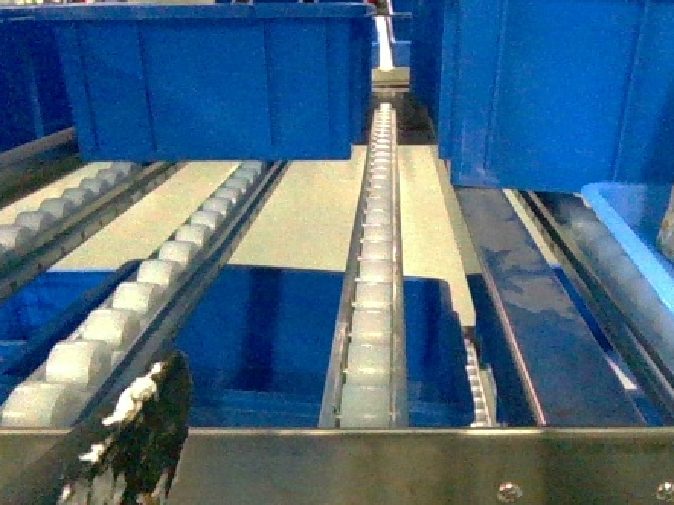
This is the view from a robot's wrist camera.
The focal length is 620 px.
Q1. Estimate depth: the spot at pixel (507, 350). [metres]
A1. 0.277 metres

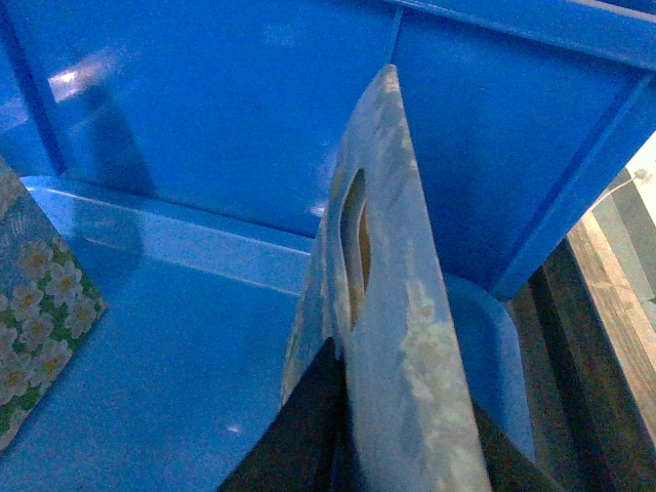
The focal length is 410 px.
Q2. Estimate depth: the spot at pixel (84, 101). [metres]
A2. 0.220 metres

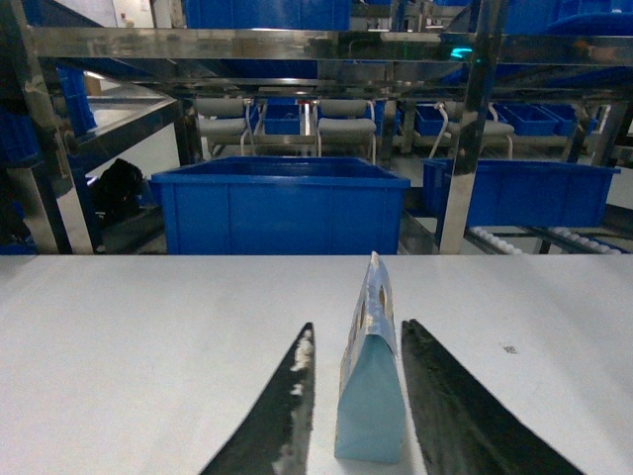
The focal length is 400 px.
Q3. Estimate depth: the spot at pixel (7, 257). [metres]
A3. 0.668 metres

